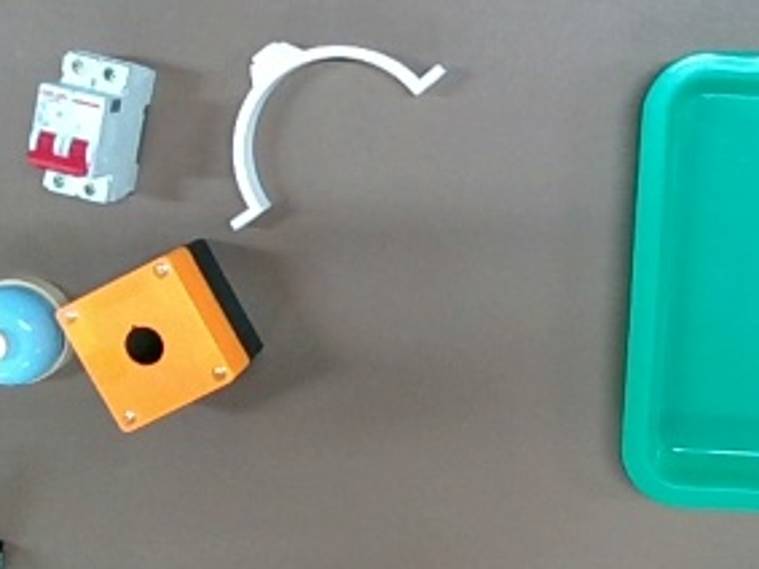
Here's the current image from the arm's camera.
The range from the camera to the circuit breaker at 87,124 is 54 cm.
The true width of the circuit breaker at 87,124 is 6 cm.
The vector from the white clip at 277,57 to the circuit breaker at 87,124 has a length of 11 cm.
